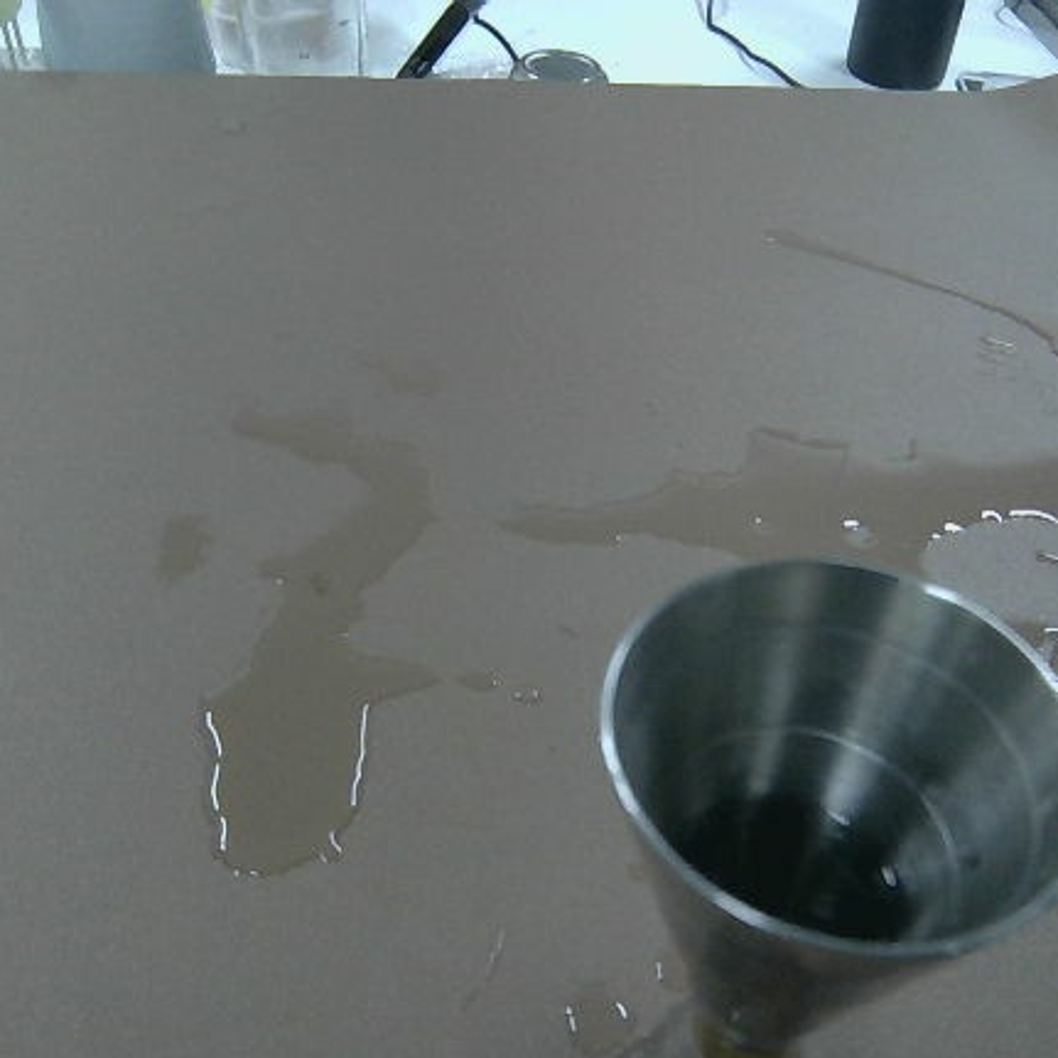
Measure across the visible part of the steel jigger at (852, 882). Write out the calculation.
Physical span ~ 3.6 cm
Edge pixels: (643, 864), (1054, 900)
Apparent span = sqrt((1054 - 643)**2 + (900 - 864)**2) = 413 px
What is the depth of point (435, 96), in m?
0.478
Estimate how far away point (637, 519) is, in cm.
30.3
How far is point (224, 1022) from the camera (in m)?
0.202
